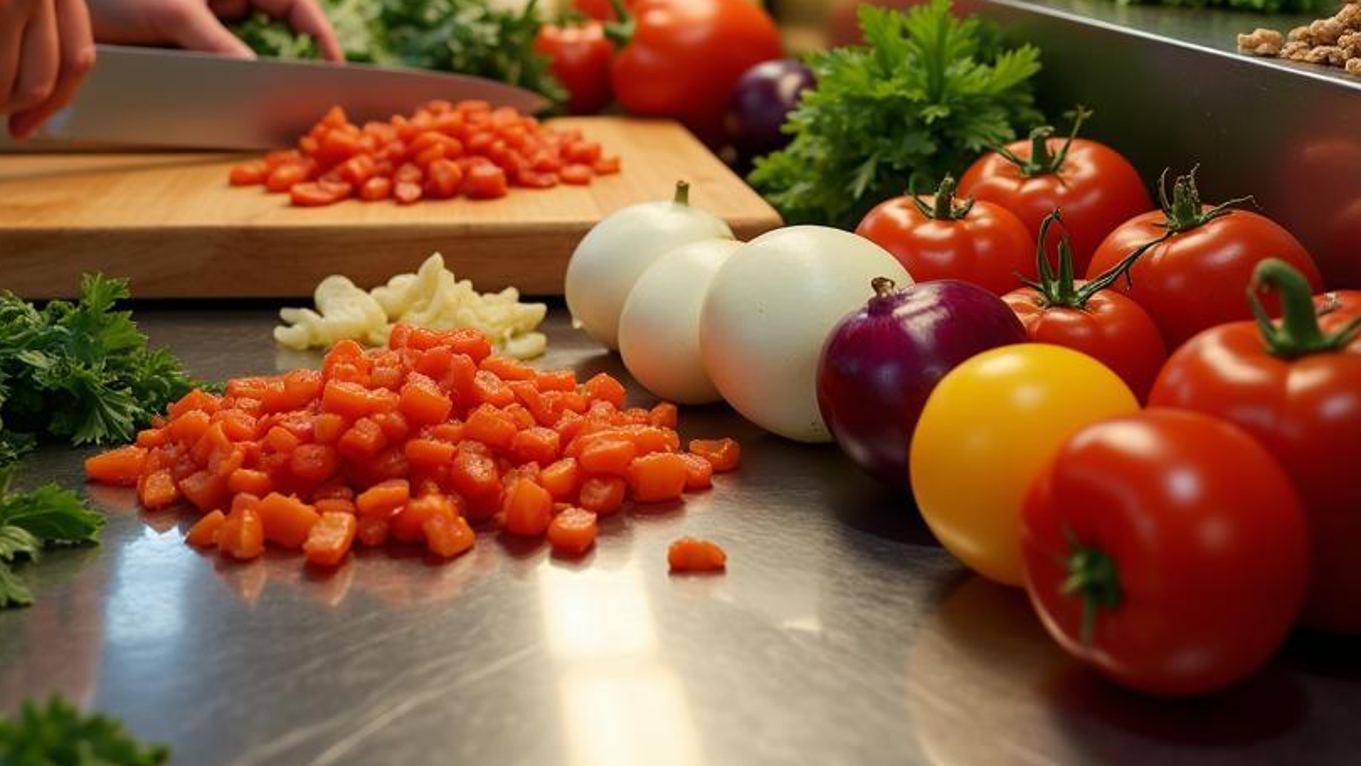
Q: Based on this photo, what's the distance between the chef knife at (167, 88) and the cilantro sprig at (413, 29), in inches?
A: Looks like 7.2 inches.
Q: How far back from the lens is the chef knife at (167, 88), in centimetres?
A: 116.9 centimetres from the camera.
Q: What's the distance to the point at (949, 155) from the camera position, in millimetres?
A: Around 997 millimetres.
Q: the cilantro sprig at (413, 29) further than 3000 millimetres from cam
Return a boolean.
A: false
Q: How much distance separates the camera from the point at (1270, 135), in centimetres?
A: It's 87.8 centimetres away.
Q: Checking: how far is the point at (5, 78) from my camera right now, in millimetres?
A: Depth: 964 millimetres.
